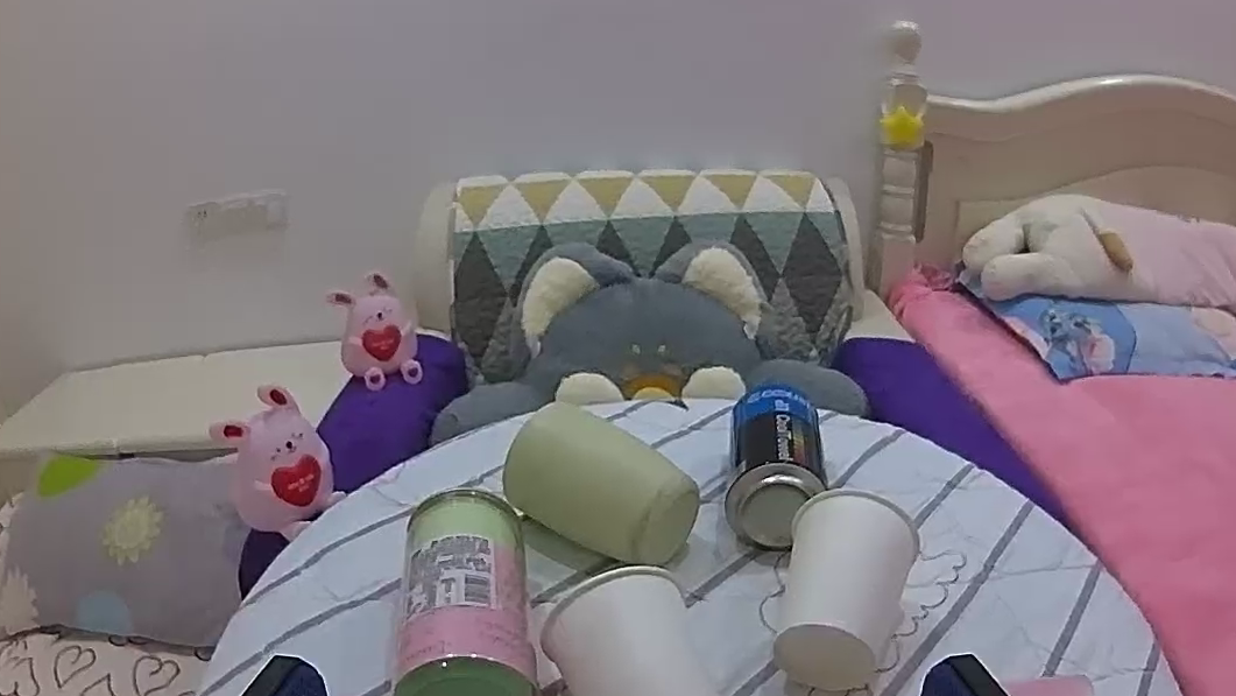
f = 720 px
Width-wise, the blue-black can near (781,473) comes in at 2.1 inches.
